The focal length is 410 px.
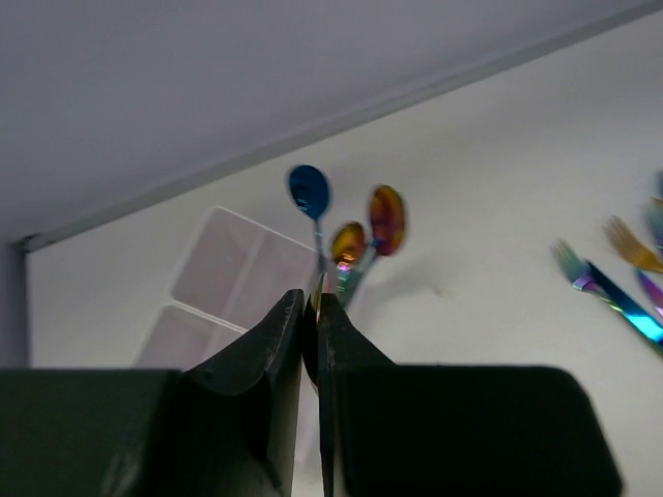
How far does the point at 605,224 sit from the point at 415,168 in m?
0.223

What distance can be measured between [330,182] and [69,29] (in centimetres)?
30.9

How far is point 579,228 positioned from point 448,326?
0.623ft

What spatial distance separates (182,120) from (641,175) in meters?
0.546

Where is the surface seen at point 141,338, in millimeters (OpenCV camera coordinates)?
(-221, 99, 478)

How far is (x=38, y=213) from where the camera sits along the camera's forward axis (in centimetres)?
53.4

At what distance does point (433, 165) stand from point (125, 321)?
42.7cm

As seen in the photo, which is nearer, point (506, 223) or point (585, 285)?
point (585, 285)

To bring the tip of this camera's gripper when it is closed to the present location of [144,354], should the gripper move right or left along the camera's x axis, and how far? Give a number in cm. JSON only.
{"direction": "left", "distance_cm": 14.0}

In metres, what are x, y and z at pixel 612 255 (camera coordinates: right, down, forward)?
(0.310, 0.001, 0.435)

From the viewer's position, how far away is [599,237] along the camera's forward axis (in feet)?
1.459

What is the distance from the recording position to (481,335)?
0.422 metres

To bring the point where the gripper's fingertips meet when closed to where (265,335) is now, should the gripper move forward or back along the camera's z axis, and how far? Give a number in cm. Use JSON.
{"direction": "back", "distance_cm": 5.0}

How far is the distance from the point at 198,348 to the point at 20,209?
35.7 centimetres

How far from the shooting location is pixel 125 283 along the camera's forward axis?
51.0 centimetres

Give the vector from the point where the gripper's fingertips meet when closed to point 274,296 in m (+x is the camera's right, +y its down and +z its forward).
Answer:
(-0.053, 0.029, 0.292)

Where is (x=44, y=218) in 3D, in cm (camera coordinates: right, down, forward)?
(-38.7, -4.9, 54.6)

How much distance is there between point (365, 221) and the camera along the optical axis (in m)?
0.495

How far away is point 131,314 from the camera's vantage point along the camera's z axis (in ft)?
1.610

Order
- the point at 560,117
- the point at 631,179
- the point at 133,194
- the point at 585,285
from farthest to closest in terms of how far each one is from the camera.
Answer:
the point at 133,194 > the point at 560,117 > the point at 631,179 > the point at 585,285

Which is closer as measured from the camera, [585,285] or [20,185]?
[585,285]

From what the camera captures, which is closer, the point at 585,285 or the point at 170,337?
the point at 170,337

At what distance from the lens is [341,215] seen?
1.651 ft

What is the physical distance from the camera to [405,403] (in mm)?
32

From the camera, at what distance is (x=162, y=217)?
0.542 metres

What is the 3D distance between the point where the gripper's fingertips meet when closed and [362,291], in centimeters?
31.4

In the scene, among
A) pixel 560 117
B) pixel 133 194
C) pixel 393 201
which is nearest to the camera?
pixel 393 201
